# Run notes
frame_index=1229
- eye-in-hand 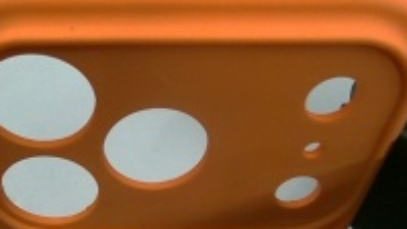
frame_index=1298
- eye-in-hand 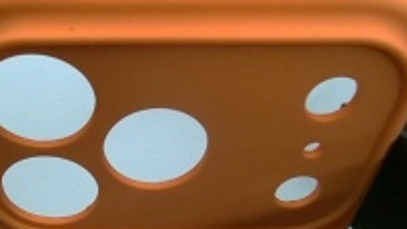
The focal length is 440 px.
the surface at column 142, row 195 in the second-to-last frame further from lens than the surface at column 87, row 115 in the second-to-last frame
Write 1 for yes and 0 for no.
0

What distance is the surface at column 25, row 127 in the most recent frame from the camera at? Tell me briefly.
Roughly 336 mm from the viewpoint.

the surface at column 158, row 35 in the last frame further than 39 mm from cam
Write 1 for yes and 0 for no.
1

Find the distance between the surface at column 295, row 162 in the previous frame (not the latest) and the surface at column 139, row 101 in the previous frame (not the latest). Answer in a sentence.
The distance is about 28 mm.

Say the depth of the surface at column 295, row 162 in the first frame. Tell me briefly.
76 mm.

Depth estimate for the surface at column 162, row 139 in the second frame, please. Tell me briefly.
388 mm from the camera.

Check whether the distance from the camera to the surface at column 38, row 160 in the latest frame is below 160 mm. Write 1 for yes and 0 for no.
0

